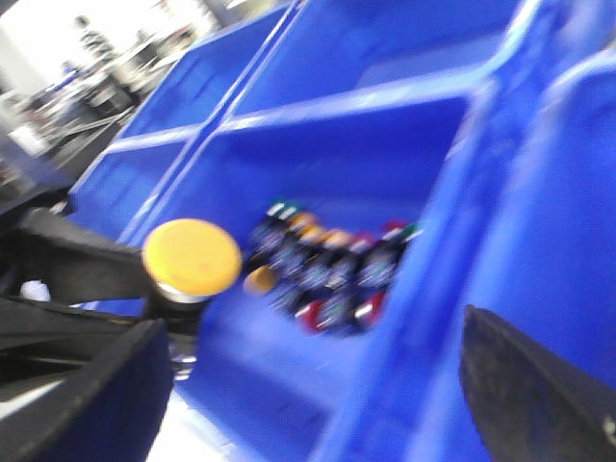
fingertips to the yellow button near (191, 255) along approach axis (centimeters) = 8
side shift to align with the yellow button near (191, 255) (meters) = 0.05 to the left
